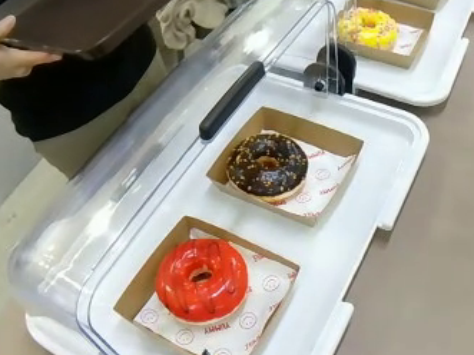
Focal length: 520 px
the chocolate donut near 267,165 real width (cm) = 8.9
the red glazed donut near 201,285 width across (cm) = 8.9
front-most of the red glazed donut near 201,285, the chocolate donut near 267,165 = red glazed donut
